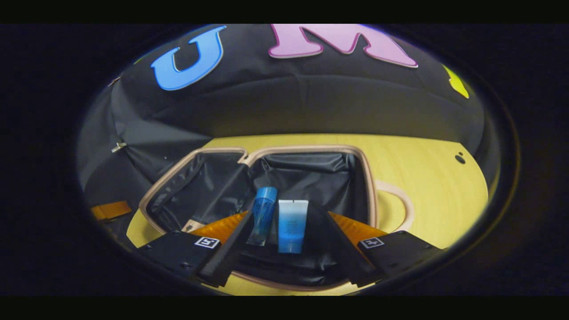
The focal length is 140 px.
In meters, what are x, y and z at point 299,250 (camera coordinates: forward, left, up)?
(0.157, -0.021, -0.127)

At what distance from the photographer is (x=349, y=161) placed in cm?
24.2

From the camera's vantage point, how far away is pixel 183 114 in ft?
1.230

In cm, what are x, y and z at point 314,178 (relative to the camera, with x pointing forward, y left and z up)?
(26.3, -6.0, -1.8)

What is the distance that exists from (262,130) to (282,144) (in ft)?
0.366

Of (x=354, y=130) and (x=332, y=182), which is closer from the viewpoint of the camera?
(x=332, y=182)

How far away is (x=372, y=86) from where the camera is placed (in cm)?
20.4

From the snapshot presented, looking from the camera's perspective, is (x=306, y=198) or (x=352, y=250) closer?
(x=352, y=250)

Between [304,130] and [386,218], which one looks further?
[304,130]

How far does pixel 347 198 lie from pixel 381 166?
0.449 ft

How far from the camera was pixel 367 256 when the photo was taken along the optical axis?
0.165 feet

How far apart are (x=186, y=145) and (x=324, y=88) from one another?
0.642 meters

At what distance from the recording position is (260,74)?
9.63 inches

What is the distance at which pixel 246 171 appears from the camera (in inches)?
10.16

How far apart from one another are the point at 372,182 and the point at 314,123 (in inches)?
11.52

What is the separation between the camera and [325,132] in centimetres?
42.1

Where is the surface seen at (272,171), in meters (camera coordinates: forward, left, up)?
(0.300, 0.027, -0.003)

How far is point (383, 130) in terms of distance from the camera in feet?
1.066

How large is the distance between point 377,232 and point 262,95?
0.405 metres

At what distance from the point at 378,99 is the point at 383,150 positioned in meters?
0.166

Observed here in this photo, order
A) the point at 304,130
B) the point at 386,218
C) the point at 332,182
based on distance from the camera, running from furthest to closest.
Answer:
the point at 304,130, the point at 332,182, the point at 386,218

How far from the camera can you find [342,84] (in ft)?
0.768

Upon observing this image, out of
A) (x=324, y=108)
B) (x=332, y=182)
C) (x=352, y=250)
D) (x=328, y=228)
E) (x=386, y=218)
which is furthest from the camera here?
(x=324, y=108)
